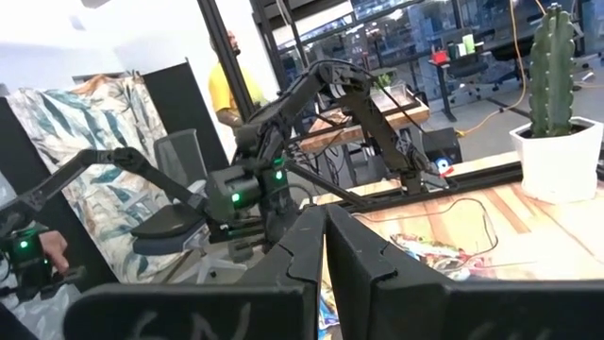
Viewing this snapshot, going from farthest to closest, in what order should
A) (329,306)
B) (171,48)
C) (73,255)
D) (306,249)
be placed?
(171,48) → (73,255) → (329,306) → (306,249)

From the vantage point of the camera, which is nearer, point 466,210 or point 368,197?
point 466,210

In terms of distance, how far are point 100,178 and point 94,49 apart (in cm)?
203.0

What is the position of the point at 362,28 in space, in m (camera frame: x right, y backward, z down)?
(0.933, -4.582, -2.060)

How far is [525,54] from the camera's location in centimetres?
390.9

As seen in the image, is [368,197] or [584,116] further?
[584,116]

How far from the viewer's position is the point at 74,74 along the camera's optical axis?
343.5 cm

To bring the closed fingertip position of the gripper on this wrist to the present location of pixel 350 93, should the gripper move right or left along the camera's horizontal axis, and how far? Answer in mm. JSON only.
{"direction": "right", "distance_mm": 93}

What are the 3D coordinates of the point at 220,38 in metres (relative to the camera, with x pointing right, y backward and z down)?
(-0.197, -0.753, -0.315)

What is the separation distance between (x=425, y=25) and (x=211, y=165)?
3578 mm

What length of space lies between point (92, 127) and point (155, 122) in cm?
66.1

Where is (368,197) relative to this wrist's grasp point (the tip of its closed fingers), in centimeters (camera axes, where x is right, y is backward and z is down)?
(18.4, -77.3, 7.1)

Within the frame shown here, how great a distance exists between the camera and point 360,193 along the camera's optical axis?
94.5cm

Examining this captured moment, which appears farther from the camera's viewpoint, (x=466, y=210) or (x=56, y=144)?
(x=56, y=144)

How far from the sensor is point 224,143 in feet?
11.82

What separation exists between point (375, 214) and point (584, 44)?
5.16 meters

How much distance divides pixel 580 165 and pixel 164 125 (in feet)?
11.08

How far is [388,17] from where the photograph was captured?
4.49 meters

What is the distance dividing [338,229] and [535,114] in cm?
71.0

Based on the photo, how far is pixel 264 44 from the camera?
15.708ft

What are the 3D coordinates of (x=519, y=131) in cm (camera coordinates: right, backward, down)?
(47.8, -66.5, -7.6)

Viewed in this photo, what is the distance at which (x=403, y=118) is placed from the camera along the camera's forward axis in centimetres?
172.3

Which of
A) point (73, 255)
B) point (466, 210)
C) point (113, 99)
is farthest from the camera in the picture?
point (113, 99)

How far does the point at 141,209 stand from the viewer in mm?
2778

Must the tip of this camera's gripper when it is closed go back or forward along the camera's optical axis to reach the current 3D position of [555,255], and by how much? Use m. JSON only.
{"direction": "forward", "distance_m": 0.392}

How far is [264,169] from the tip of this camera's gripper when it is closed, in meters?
0.38

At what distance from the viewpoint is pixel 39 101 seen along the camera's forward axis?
2.26 m
